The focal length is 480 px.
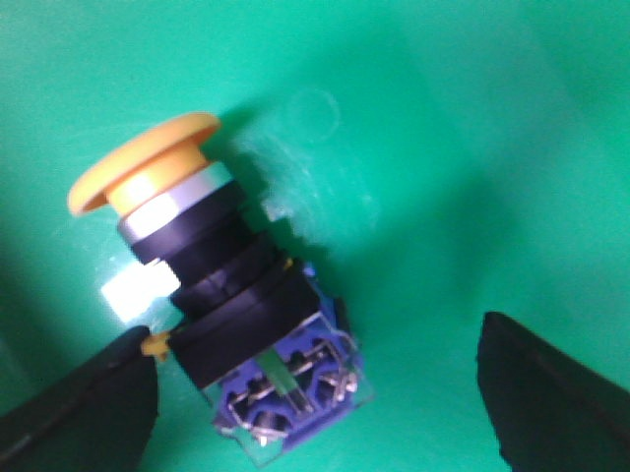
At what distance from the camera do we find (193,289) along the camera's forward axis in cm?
10.7

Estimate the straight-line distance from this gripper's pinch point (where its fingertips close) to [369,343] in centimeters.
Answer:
2.9

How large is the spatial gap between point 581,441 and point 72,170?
13.4cm

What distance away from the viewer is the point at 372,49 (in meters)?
0.135

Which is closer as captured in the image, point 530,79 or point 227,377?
point 227,377

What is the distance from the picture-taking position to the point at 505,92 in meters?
0.136

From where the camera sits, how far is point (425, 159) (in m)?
0.137

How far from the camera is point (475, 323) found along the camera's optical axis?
0.463 ft

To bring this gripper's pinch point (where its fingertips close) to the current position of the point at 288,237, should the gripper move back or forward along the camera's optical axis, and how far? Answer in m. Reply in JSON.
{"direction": "forward", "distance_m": 0.023}

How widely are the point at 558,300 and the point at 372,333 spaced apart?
5.4cm

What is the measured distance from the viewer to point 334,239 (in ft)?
0.457

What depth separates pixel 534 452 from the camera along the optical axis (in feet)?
0.304

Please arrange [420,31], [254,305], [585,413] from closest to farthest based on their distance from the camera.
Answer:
[585,413]
[254,305]
[420,31]

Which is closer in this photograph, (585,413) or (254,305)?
(585,413)

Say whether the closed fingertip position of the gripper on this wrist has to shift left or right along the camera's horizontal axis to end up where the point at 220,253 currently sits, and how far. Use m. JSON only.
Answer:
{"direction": "left", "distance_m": 0.024}

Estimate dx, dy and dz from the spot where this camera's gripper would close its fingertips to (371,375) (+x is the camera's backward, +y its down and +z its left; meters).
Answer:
(-0.025, 0.012, -0.014)

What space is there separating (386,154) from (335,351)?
0.187 ft

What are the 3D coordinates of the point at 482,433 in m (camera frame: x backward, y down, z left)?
(-0.143, 0.061, -0.050)

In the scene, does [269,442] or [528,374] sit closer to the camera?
[528,374]

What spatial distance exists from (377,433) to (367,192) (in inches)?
2.80

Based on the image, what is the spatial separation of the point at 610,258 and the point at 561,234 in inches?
0.63

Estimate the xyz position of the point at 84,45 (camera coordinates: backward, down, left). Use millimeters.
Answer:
(-137, -50, 64)

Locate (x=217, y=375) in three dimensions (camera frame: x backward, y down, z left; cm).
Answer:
(-10.7, 3.3, 2.1)

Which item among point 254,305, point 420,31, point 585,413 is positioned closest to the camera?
point 585,413

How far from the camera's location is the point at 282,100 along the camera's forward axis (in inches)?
5.39

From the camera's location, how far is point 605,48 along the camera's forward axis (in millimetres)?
136
